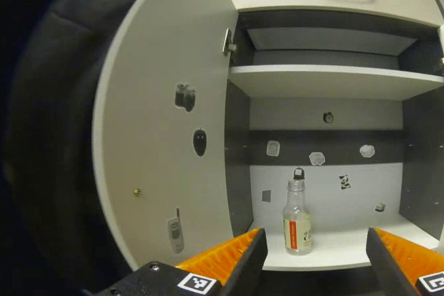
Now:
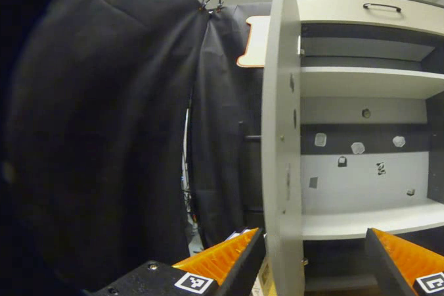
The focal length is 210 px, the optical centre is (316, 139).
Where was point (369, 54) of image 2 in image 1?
[335, 47]
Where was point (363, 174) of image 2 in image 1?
[323, 188]
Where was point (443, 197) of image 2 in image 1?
[417, 217]
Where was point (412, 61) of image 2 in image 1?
[387, 55]
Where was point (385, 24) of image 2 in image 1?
[350, 9]
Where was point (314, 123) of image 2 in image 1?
[265, 129]
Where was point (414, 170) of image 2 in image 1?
[385, 183]
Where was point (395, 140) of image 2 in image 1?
[363, 149]
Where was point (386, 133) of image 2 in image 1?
[352, 142]
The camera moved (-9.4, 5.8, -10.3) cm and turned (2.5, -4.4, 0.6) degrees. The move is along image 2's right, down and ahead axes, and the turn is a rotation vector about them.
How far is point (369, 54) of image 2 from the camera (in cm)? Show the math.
In image 1: (335, 47)
Lens distortion: too large to triangulate
Depth by eye: about 70.8 cm
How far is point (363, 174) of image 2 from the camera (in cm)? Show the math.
In image 1: (323, 188)
Lens distortion: too large to triangulate
Depth by eye: about 72.1 cm
